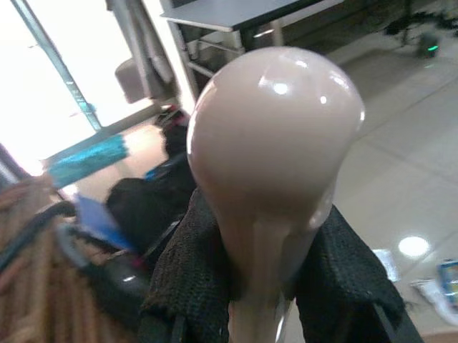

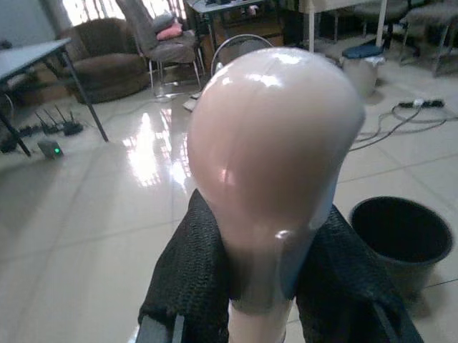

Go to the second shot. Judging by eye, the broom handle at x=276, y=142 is 60 millimetres from the camera.
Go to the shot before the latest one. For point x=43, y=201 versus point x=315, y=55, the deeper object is point x=43, y=201.
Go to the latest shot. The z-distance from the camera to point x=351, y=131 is 63 millimetres.
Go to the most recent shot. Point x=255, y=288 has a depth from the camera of 70 millimetres.
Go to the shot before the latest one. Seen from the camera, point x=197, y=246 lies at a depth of 63 millimetres.
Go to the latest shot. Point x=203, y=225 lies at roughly 67 millimetres from the camera.
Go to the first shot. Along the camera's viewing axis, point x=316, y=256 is 63 millimetres out.
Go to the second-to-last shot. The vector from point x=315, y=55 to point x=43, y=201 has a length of 960 millimetres.
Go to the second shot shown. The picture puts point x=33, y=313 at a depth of 945 millimetres.
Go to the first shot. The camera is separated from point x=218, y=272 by 60 millimetres.
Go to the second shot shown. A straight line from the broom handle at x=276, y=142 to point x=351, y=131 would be 17 millimetres long.
